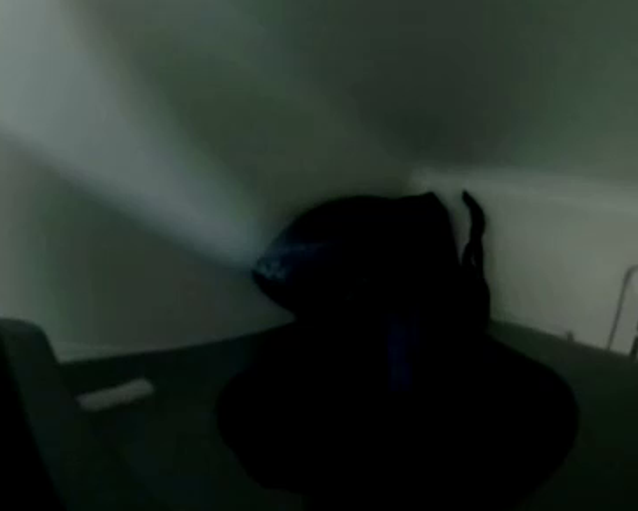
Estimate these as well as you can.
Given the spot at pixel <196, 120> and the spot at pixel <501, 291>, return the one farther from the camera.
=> the spot at pixel <501, 291>
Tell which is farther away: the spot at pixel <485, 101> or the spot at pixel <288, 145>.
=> the spot at pixel <288, 145>
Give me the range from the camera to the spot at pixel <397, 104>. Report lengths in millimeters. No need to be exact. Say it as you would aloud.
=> seventy-six millimetres
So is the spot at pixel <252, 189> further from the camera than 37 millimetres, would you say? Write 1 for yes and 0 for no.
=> 1
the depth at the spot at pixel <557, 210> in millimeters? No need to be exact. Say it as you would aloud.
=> eighty-four millimetres
